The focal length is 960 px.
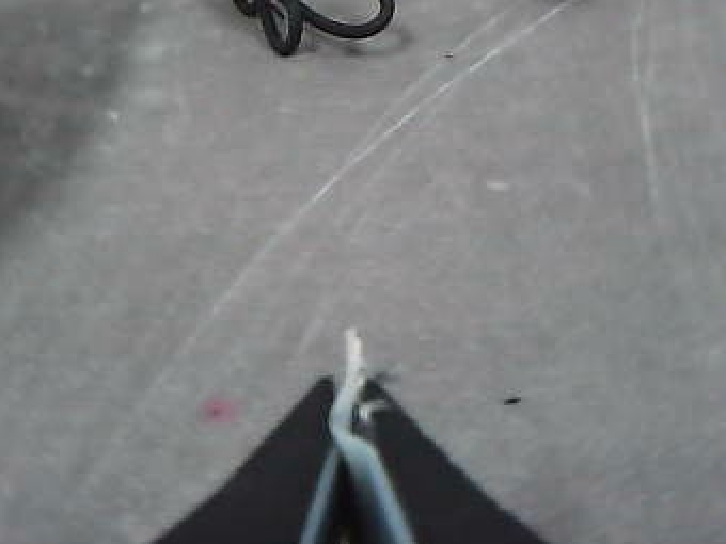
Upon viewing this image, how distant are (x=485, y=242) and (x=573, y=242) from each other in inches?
1.21

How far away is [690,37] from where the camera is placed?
470 millimetres

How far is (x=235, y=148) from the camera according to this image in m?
0.410

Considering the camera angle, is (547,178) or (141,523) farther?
(547,178)

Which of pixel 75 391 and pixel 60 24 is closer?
pixel 75 391

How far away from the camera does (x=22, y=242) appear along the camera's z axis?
1.187 ft

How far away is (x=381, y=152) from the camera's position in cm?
40.1

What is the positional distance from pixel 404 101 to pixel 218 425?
0.671 ft

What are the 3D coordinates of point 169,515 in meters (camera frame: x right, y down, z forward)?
(-0.051, 0.064, 0.259)

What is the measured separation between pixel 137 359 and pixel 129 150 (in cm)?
13.6

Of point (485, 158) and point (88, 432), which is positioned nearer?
point (88, 432)

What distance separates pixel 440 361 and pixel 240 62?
0.789ft

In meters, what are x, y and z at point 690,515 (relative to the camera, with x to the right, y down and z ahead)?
(0.083, 0.062, 0.250)

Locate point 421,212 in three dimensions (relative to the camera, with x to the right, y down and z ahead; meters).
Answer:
(0.022, -0.023, 0.363)

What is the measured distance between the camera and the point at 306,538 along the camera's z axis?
8.9 cm

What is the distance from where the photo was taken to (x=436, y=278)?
332 mm

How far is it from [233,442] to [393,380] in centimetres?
5.1

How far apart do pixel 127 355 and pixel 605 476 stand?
0.151 metres

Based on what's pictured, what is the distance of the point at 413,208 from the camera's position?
0.366 meters

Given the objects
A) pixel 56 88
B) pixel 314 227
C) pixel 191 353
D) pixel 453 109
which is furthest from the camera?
pixel 56 88

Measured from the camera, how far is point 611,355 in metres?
0.297

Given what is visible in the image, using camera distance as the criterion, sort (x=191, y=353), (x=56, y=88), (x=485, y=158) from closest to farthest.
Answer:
(x=191, y=353) → (x=485, y=158) → (x=56, y=88)

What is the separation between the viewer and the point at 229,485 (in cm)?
9.6
